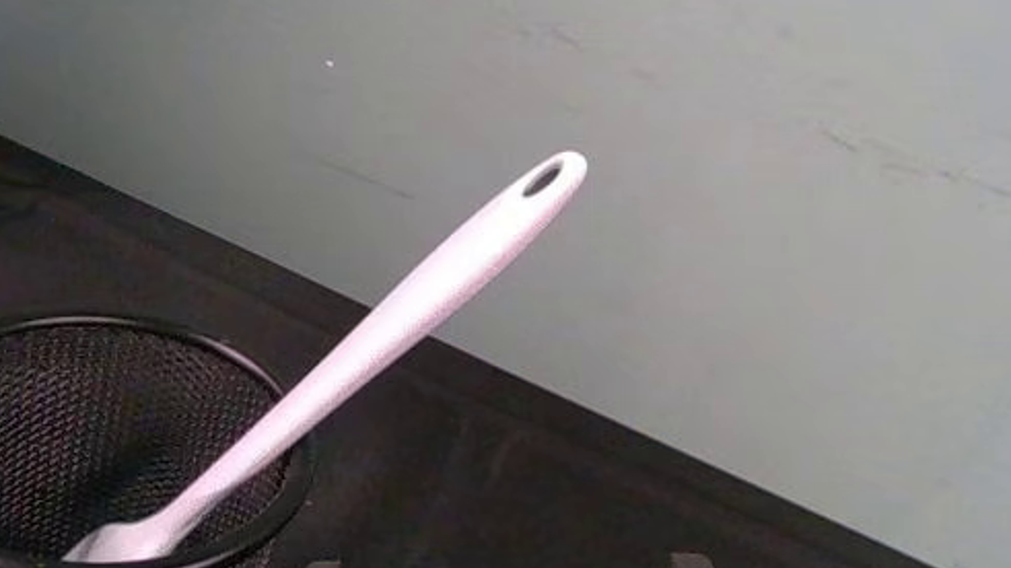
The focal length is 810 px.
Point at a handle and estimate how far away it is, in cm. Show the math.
Position in the image: (507, 223)
Edge pixels: (168, 532), (581, 157)
Size in the image = √((581 - 168)² + (532 - 157)²) = 558 px
Real size ≈ 12.9 cm
Distance from the camera = focal length · real size / size in the image = 810 · 12.9 / 558 = 18.7 cm
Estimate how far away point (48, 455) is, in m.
0.213
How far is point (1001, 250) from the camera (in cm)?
62.4
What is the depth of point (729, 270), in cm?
69.5
